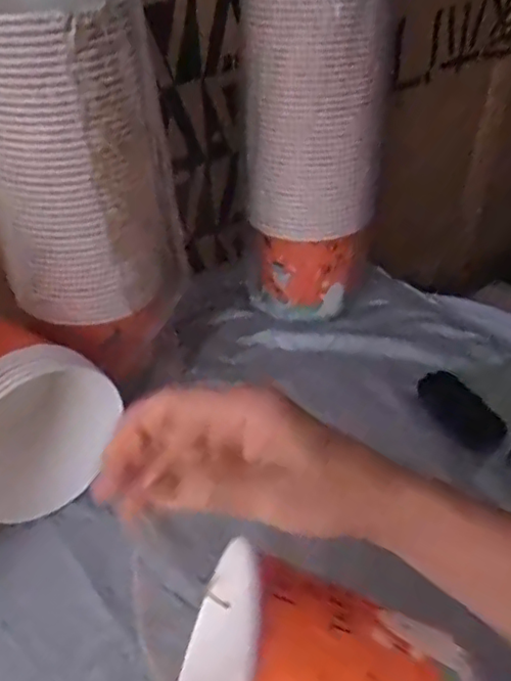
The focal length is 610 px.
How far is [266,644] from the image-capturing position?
0.969 feet

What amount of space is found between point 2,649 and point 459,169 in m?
0.897

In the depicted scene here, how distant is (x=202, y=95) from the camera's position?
29.36 inches

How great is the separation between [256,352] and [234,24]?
1.303ft

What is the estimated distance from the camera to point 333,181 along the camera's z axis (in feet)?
2.543

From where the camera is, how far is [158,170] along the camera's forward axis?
57.0 centimetres

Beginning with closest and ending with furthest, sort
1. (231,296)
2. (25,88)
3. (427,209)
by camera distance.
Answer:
(25,88)
(231,296)
(427,209)

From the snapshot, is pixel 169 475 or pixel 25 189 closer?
pixel 169 475

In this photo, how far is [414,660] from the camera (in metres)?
0.323

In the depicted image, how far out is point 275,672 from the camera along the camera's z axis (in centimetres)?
28.9

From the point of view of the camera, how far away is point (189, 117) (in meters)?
0.752

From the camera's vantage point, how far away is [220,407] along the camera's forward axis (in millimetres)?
310

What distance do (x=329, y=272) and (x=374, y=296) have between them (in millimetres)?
118

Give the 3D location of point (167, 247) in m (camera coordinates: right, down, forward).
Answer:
(-0.092, -0.097, 0.633)

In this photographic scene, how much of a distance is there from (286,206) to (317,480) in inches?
22.30

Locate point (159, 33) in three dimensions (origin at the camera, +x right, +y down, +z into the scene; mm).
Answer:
(-107, -343, 670)

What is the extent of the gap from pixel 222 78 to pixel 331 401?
0.418 meters

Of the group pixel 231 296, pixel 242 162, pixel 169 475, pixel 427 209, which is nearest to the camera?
pixel 169 475

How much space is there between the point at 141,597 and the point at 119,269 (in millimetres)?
312

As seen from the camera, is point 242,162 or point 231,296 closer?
point 242,162

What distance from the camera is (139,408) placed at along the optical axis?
0.317 meters

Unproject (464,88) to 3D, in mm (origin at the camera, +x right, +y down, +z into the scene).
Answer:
(268, -323, 785)

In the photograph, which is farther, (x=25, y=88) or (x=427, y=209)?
(x=427, y=209)
